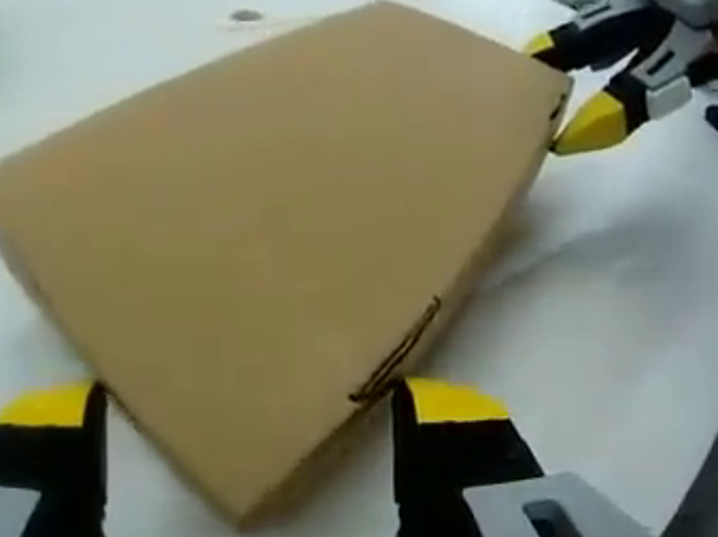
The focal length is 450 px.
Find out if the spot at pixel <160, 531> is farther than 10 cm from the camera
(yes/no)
yes
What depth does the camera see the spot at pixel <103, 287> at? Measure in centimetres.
10.4
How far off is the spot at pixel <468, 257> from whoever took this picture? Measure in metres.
0.140
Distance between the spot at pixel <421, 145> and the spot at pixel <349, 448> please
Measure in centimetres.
12.9
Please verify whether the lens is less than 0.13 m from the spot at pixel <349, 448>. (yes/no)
no
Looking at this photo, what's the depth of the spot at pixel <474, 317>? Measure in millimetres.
242
